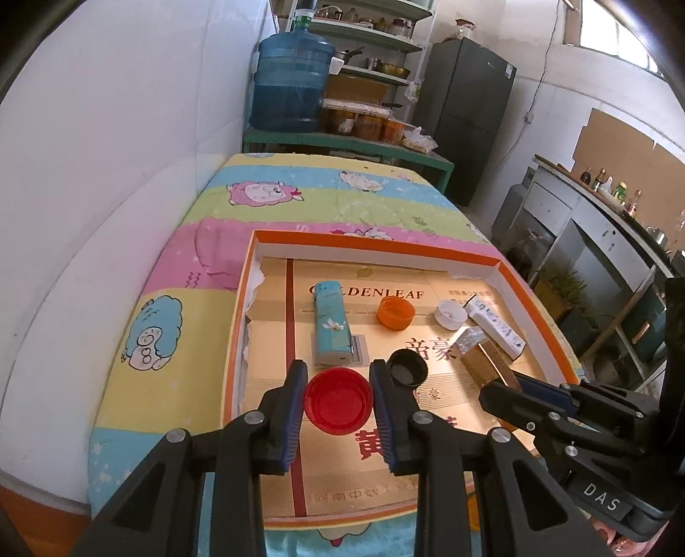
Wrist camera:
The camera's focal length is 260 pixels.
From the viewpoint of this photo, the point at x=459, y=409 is 17cm away.
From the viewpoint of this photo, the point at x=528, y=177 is 126cm away.
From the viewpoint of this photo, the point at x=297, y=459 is 13cm away.
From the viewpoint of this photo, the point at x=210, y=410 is 14cm away.
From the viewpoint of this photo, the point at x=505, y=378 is 13cm away.
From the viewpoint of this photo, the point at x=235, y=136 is 60cm away.
